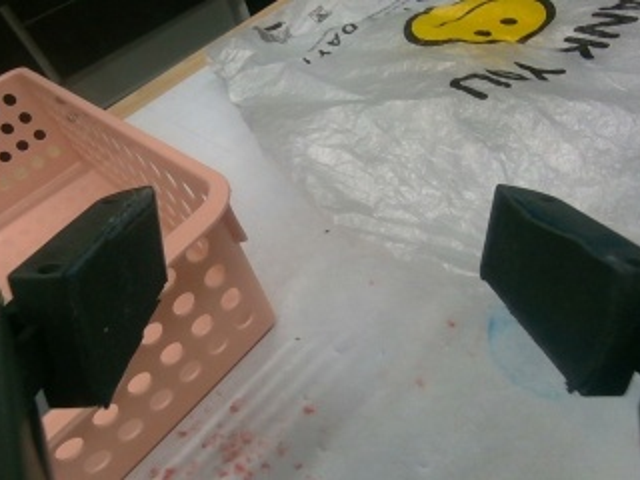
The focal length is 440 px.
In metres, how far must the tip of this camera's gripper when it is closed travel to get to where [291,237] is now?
0.135

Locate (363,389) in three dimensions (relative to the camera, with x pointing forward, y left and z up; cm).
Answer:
(17.4, -1.7, -6.0)

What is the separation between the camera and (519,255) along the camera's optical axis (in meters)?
0.092

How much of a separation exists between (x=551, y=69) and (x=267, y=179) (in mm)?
195

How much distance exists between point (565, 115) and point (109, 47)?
5.437ft

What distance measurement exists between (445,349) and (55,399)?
14.3 centimetres

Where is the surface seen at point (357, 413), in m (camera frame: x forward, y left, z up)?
(0.169, -0.014, -0.067)

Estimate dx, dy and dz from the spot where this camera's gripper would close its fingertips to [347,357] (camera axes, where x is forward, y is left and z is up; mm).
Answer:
(77, -11, -54)

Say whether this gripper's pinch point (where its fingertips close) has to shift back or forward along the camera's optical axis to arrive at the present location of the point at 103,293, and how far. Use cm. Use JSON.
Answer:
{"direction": "back", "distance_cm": 3.2}

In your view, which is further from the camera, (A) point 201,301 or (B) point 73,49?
(B) point 73,49

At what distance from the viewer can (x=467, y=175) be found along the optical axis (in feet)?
0.785

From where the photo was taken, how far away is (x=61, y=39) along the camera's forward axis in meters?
1.382

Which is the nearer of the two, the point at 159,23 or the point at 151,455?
the point at 151,455

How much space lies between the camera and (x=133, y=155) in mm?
208

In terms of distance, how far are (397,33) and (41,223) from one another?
319 millimetres

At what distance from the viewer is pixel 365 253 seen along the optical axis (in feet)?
0.725

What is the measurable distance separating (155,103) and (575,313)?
414 mm

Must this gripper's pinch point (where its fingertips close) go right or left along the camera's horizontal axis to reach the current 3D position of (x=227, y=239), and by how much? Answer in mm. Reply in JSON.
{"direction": "left", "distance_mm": 34}

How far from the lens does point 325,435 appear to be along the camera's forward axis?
0.166 m

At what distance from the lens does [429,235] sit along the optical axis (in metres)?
0.218

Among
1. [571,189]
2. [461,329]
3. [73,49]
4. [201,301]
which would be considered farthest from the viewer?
[73,49]

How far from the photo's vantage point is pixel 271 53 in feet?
1.243

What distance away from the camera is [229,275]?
164 millimetres

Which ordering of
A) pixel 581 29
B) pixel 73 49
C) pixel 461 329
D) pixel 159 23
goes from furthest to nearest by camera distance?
pixel 159 23 → pixel 73 49 → pixel 581 29 → pixel 461 329

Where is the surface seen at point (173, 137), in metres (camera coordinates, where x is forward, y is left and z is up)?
(0.355, 0.122, 0.085)

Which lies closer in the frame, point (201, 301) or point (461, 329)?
point (201, 301)

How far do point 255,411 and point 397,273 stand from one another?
8.9 centimetres
